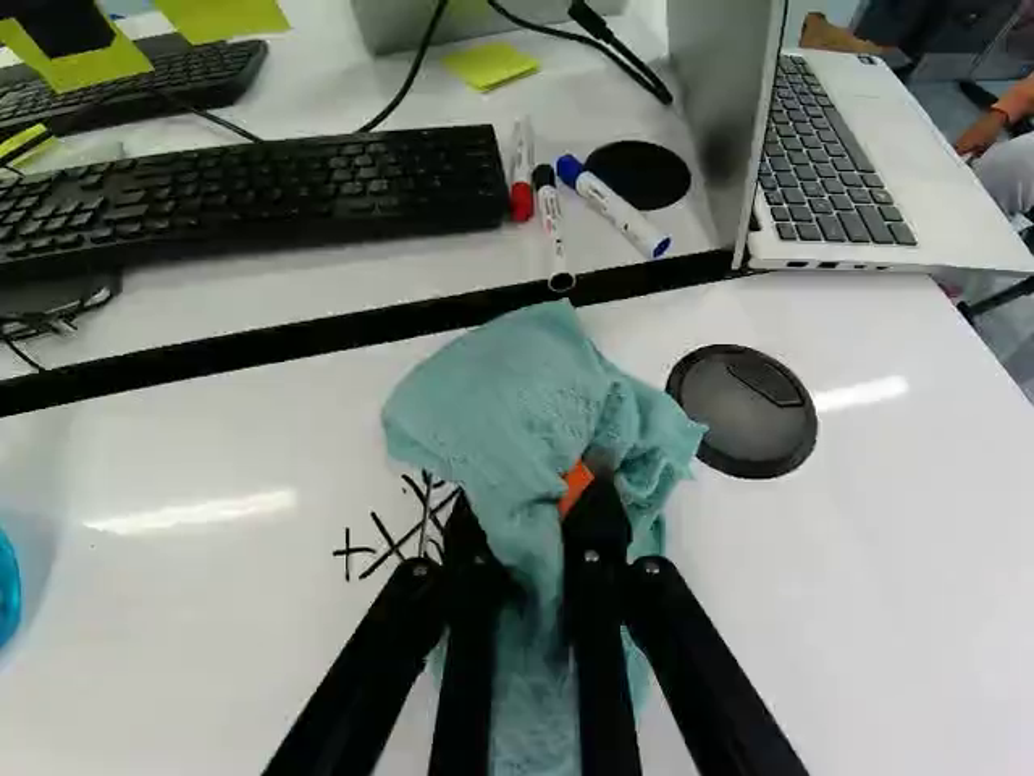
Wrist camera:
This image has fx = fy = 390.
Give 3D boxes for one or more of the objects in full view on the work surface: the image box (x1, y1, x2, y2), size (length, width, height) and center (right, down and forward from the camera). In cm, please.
- whiteboard marker: [532, 165, 575, 293], [11.2, 1.7, 1.8], [2.5, -12.0, 29.1] cm

